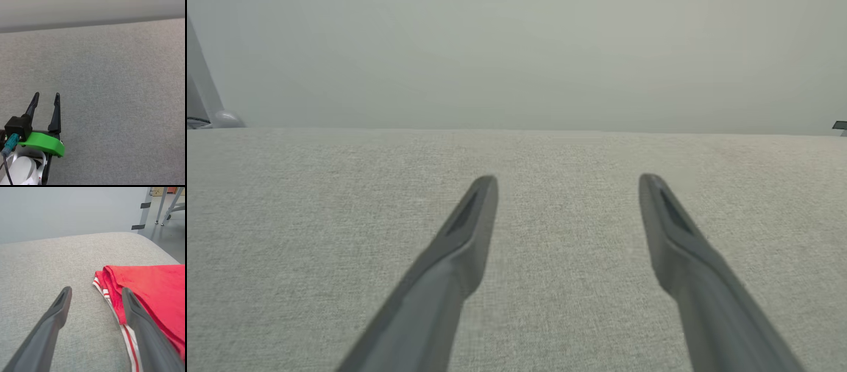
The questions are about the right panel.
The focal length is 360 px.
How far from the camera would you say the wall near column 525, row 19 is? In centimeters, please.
Maybe 51.7 cm.
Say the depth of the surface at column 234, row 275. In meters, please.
Estimated at 0.221 m.
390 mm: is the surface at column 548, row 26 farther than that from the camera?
yes
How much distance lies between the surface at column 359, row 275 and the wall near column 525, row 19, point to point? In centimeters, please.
roughly 43.4 cm
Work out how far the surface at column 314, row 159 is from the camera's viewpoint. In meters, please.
Estimated at 0.318 m.
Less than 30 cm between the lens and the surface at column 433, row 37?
no
